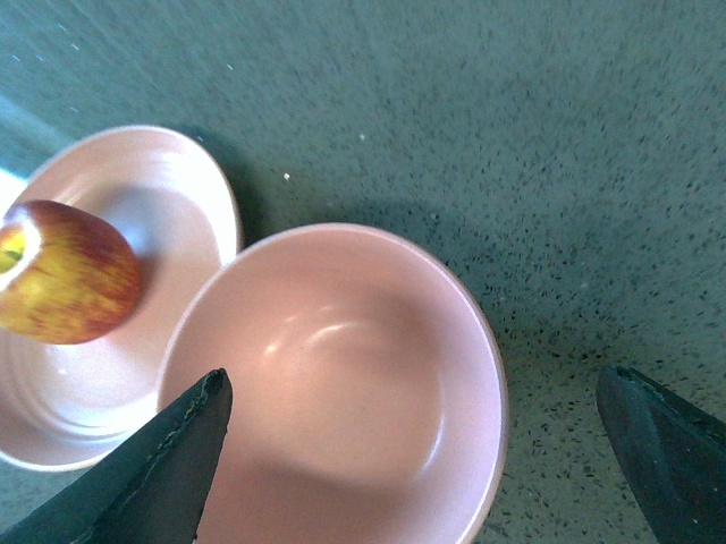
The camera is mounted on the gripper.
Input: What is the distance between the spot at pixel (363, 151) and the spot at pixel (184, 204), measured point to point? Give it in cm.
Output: 11.2
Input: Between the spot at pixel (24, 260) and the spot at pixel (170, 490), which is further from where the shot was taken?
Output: spot at pixel (24, 260)
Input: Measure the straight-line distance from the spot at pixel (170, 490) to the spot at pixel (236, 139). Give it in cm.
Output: 24.3
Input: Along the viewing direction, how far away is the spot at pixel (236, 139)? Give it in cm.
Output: 28.0
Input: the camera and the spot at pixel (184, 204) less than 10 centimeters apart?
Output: No.
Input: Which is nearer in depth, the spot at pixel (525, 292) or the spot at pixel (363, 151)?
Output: spot at pixel (525, 292)
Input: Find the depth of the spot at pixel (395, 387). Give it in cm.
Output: 20.2
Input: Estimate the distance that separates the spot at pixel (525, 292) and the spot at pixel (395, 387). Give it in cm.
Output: 7.1
